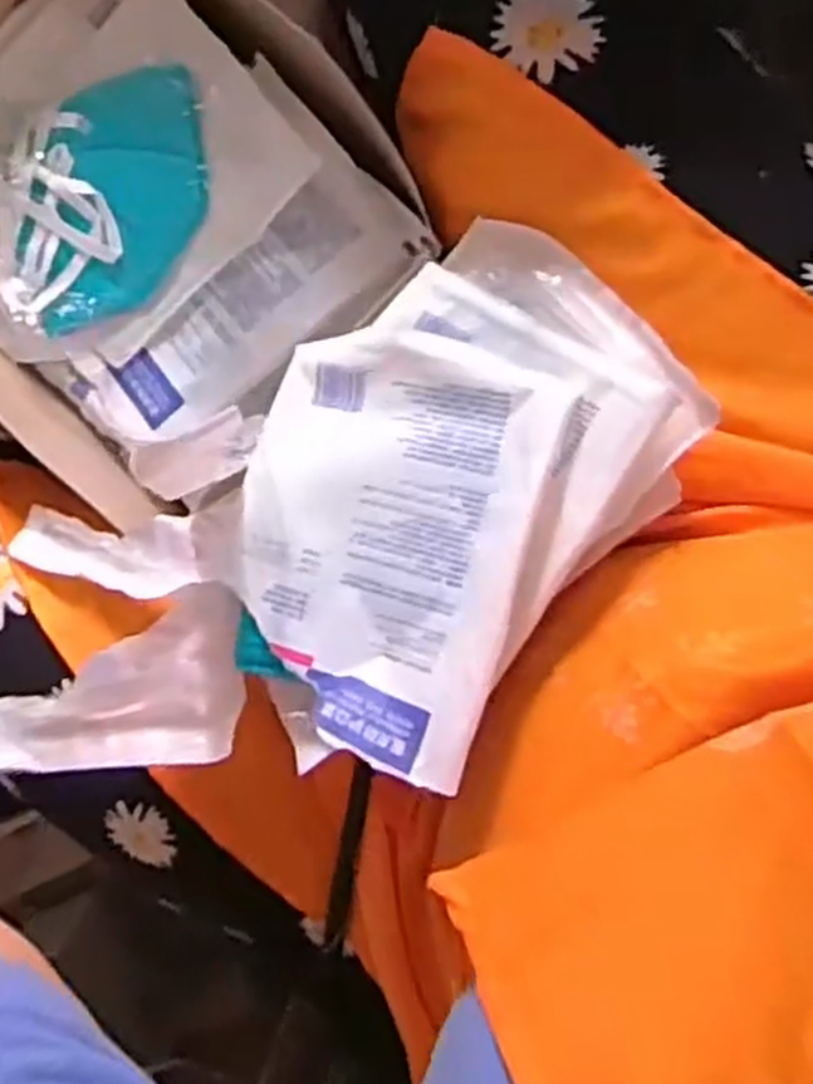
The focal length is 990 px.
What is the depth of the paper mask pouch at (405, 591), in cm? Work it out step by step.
Endpoints: (450, 338), (334, 749)
Real size ≈ 16.5 cm
Size in the image = √((450 − 334)² + (749 − 338)²) = 427 px
Distance = focal length × real size / size in the image = 990 × 16.5 / 427 = 38.3 cm
